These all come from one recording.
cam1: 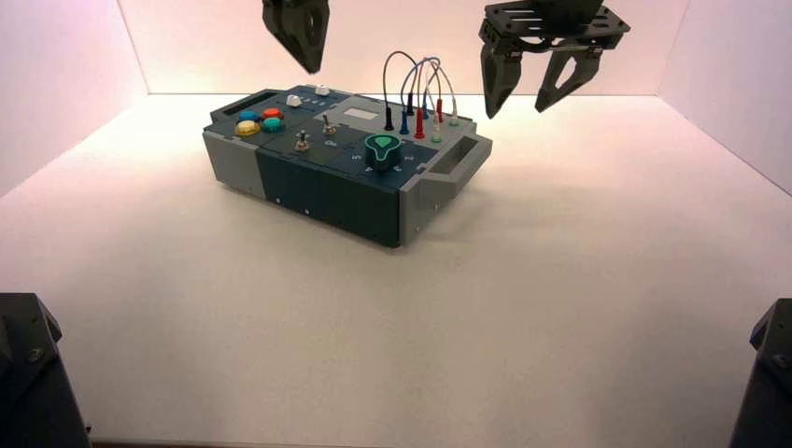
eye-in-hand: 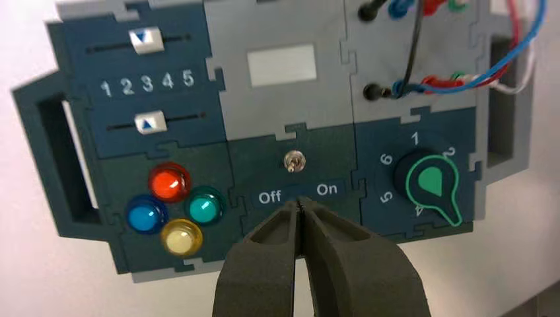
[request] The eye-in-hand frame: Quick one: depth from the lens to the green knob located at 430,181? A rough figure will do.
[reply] About 218 millimeters.
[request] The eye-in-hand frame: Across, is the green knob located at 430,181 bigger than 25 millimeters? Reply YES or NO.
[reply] YES.
